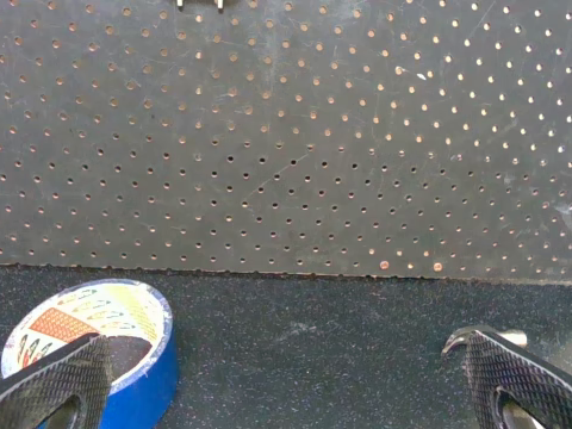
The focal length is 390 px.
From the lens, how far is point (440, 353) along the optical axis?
29.2cm

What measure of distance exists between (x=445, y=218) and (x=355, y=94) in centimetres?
13.7

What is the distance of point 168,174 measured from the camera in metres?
0.318

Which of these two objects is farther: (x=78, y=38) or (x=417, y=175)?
(x=417, y=175)

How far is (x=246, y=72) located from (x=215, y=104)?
1.33 inches

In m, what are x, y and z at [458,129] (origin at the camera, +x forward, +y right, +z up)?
(0.320, 0.142, 0.070)

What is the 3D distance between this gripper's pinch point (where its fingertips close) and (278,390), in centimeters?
17.7

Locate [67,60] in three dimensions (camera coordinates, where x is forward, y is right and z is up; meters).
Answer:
(0.286, -0.160, 0.113)

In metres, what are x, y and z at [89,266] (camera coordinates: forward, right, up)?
(0.342, -0.172, -0.046)

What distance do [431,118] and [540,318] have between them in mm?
198

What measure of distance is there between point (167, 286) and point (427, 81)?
270 mm

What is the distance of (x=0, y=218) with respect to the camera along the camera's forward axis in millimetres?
324

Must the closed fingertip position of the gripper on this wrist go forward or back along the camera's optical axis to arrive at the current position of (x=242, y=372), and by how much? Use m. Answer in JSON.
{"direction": "forward", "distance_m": 0.165}

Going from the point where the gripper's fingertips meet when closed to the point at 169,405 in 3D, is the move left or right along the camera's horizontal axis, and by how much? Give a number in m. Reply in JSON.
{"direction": "left", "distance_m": 0.073}

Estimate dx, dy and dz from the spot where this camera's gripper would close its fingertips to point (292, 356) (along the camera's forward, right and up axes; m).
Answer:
(0.179, 0.004, -0.071)

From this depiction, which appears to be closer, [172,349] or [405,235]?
[172,349]

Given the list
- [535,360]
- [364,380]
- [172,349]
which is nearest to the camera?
[535,360]

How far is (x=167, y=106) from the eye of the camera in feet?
0.984

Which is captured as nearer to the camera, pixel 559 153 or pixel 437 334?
pixel 437 334

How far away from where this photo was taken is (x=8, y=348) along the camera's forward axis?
201mm

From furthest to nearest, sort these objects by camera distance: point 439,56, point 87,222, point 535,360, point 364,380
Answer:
point 87,222
point 439,56
point 364,380
point 535,360

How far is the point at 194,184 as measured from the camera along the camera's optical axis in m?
0.322

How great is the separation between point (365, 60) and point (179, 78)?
0.141 meters

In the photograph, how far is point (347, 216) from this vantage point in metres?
0.338

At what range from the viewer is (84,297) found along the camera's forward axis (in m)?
0.253

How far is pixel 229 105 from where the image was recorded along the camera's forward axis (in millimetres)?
302

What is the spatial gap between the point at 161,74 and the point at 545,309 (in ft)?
1.248
